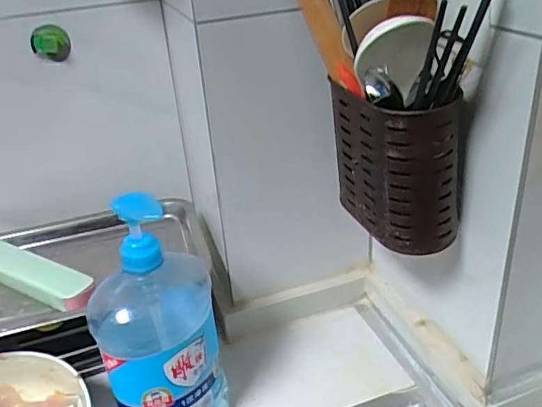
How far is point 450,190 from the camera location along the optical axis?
1.554 feet

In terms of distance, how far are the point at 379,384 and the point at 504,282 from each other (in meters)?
0.203

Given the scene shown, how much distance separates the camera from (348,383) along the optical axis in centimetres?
61.0

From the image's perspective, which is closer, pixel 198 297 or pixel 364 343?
pixel 198 297

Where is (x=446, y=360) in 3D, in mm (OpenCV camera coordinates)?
(190, 169, 584)

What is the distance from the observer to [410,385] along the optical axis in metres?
0.608

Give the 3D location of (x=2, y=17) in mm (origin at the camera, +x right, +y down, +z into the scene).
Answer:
(-284, -196, 572)

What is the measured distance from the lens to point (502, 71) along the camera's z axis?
16.89 inches

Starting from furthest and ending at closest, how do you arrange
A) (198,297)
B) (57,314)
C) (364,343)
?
(364,343)
(57,314)
(198,297)

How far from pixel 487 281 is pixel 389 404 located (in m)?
0.185

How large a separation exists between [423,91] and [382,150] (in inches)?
2.67

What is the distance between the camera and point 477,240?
0.501 meters

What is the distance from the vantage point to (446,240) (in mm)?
492

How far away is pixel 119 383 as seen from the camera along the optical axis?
0.492 m

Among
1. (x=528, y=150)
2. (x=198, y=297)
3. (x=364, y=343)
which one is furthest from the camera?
(x=364, y=343)

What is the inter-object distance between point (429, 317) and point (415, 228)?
193mm

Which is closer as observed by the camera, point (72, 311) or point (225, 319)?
point (72, 311)

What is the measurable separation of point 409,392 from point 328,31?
394 millimetres

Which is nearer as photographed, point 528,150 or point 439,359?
point 528,150

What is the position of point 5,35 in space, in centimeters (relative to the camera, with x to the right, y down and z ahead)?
(-27.3, -17.3, 55.9)

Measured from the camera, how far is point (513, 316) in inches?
20.06

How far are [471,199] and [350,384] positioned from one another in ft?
0.832

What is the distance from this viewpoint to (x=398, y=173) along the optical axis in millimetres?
458
